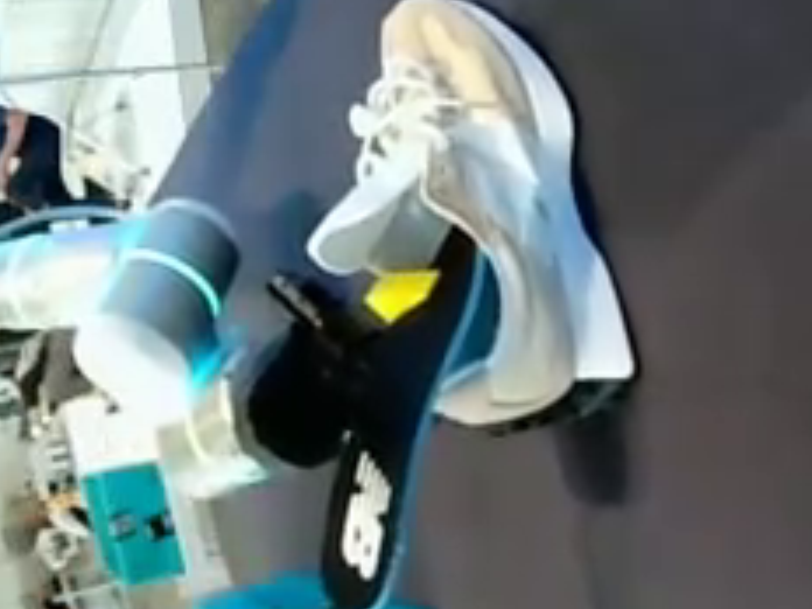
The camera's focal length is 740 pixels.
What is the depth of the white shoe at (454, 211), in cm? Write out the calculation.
Physical size ≈ 15.4 cm
Opposite edges: (309, 248), (573, 181)
Apparent size = √((573 - 309)² + (248 - 181)²) = 272 px
Distance from the camera = focal length · physical size / apparent size = 740 · 15.4 / 272 = 41.9 cm
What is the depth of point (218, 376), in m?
0.562
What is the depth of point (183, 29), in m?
2.819
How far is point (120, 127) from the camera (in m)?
3.613
